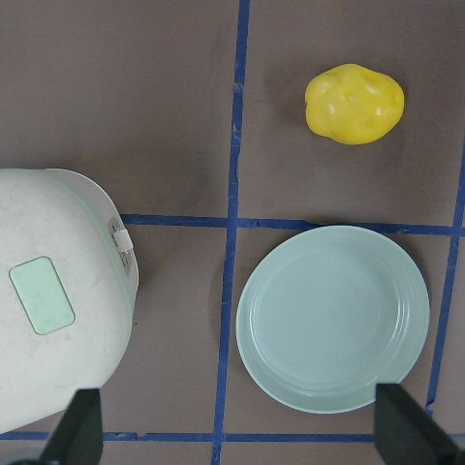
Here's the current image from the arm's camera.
Question: To reach the green plate at pixel (333,315), which is stationary, would the pale green button at pixel (35,278) move closer to the camera or farther from the camera?
A: closer
B: farther
Answer: B

Question: On which side of the pale green button at pixel (35,278) do the gripper's jaws appear in the photo, left or right?
A: left
B: right
Answer: B

Question: Horizontally speaking, does the green plate at pixel (333,315) need to move left or right to be in the middle of the image?
A: left
B: right
Answer: A

